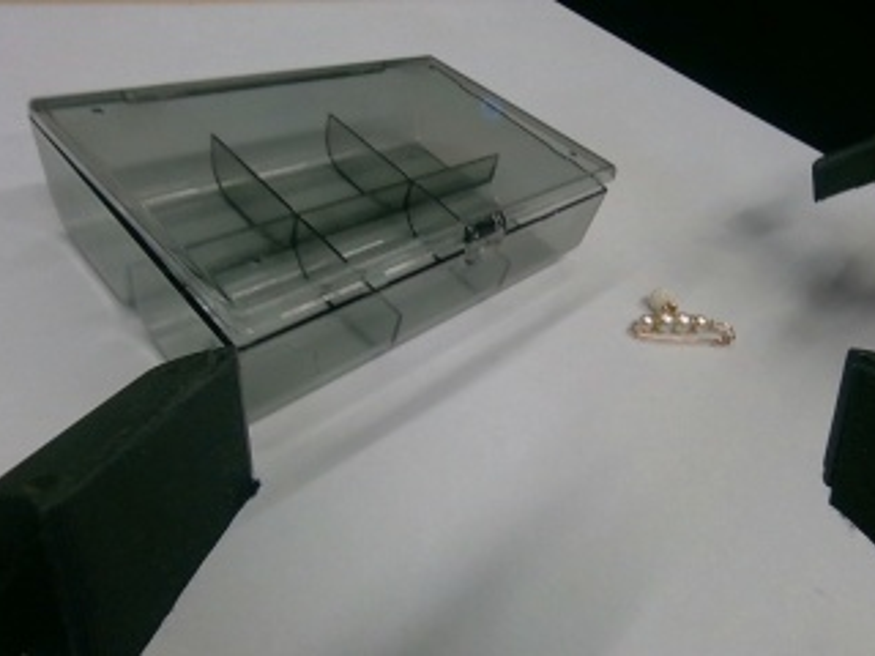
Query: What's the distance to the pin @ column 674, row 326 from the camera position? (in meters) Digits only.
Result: 0.279
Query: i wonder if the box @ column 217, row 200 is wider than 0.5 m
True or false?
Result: False
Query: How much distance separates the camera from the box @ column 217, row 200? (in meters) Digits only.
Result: 0.254
